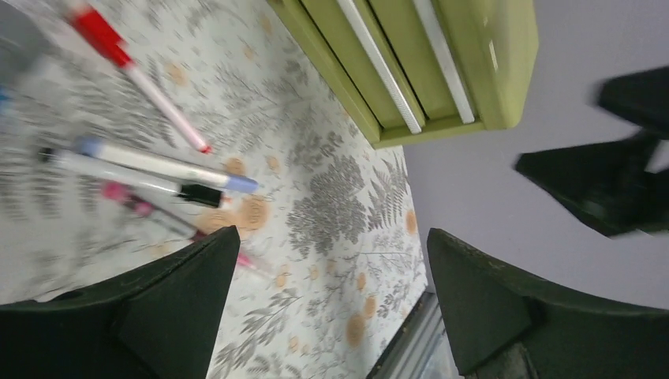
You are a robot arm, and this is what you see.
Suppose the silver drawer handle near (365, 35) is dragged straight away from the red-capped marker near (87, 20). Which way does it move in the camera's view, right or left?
right
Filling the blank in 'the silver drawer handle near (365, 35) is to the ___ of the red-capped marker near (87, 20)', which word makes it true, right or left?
right
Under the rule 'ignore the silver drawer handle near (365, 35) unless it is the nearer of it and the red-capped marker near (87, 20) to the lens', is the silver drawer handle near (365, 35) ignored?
yes
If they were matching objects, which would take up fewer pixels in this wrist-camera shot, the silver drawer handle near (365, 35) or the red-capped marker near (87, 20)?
the silver drawer handle
